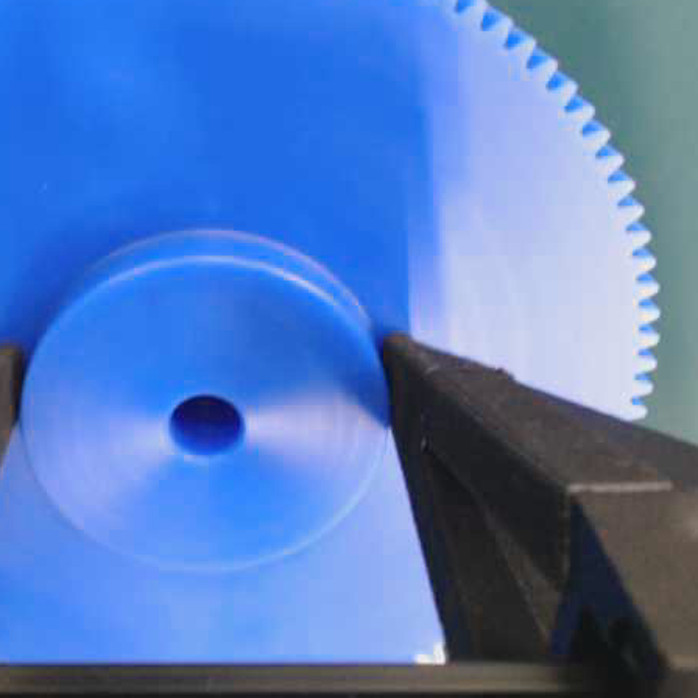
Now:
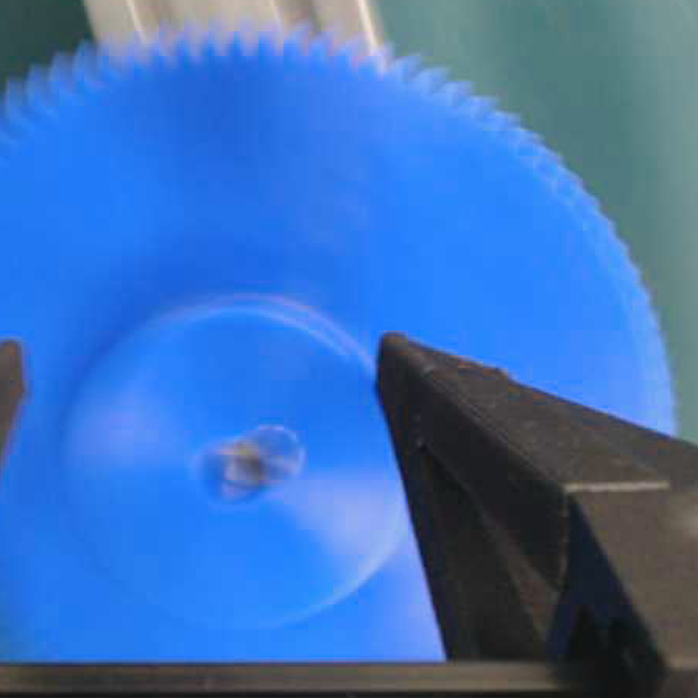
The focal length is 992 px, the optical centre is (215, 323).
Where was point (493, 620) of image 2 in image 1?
on the gripper
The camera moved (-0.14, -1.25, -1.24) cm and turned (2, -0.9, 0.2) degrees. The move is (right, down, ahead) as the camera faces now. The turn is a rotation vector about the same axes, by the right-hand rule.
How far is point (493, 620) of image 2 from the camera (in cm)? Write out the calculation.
Match in image 1: it moves with the camera, so can't triangulate
Depth ~ 11.2 cm
